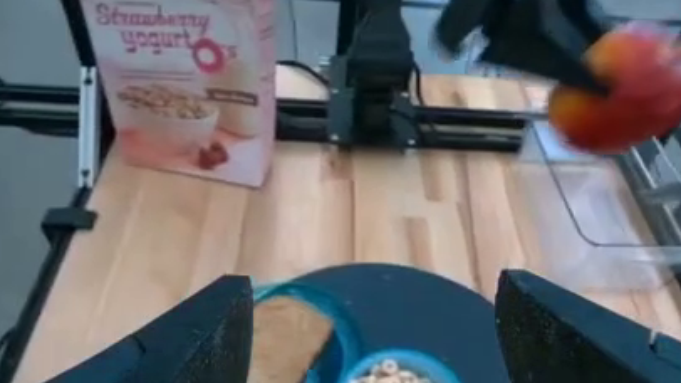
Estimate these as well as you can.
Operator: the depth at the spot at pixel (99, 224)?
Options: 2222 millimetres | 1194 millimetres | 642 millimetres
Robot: 642 millimetres
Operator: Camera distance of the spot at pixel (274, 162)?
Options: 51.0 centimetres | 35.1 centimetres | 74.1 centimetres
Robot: 74.1 centimetres
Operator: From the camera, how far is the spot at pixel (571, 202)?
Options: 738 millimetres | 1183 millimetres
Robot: 738 millimetres
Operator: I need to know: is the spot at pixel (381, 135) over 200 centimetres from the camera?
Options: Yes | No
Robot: No
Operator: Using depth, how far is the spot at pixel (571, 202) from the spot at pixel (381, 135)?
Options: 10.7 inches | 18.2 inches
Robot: 10.7 inches
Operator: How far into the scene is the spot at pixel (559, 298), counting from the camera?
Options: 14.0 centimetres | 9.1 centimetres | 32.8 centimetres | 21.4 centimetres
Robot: 9.1 centimetres
